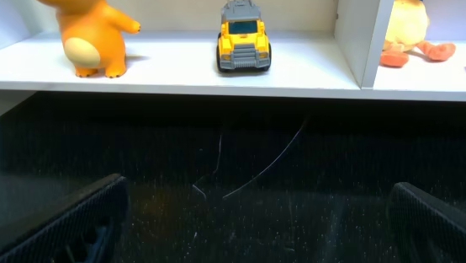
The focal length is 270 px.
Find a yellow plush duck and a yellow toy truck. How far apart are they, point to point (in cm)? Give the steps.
Yellow plush duck: at (410, 19), depth ≈ 32.4 cm
Yellow toy truck: at (243, 49), depth ≈ 29.6 cm
Offset across the image ≈ 20.4 cm
Depth offset = 32.4 - 29.6 = 2.8 cm
Straight-line distance = √(offset across the image² + depth offset²) = √(20.4² + 2.8²) = 20.6 cm
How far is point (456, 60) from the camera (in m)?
0.338
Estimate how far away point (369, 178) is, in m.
0.300
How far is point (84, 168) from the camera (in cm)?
32.8
